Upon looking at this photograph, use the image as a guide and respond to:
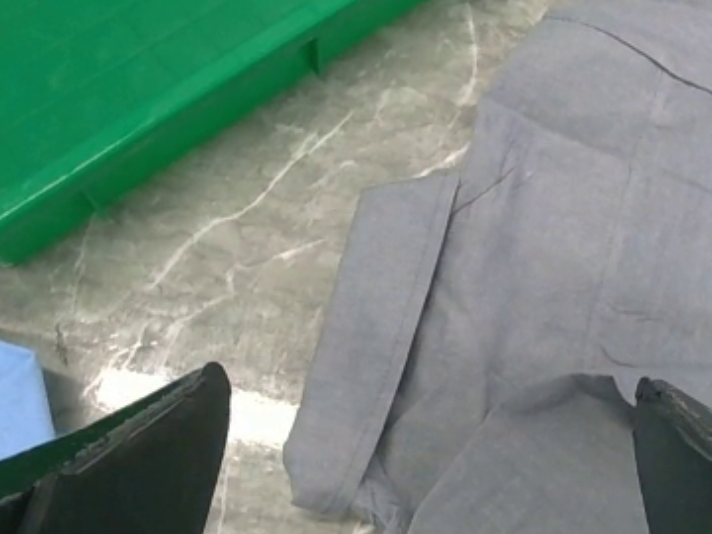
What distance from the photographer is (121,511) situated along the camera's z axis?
10.7 centimetres

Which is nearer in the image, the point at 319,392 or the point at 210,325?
the point at 319,392

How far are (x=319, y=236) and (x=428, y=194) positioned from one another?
0.057 meters

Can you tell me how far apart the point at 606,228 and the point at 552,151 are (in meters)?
0.048

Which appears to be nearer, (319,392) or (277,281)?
(319,392)

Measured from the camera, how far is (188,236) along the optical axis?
1.236 ft

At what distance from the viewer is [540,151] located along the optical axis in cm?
38.6

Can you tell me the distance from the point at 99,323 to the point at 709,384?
0.907 ft

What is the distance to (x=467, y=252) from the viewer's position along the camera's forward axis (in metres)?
0.357

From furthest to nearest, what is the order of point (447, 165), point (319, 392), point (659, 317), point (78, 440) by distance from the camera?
1. point (447, 165)
2. point (659, 317)
3. point (319, 392)
4. point (78, 440)

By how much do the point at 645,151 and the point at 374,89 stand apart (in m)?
0.146

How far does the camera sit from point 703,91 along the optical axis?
0.408 meters

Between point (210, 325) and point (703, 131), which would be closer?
point (210, 325)

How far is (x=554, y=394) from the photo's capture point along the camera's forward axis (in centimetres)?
33.9

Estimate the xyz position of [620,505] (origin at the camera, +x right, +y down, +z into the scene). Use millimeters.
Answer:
(116, 106, 327)

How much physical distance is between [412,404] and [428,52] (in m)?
0.192

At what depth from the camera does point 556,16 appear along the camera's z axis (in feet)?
1.392

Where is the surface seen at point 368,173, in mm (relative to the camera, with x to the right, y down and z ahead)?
(7, -47, 391)

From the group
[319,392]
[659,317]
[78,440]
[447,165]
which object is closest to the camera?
[78,440]

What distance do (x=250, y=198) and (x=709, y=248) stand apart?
9.11 inches

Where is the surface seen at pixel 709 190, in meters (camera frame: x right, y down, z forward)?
(0.186, -0.041, 0.390)

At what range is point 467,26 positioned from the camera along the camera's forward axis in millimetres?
422

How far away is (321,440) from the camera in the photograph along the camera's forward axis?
317 millimetres
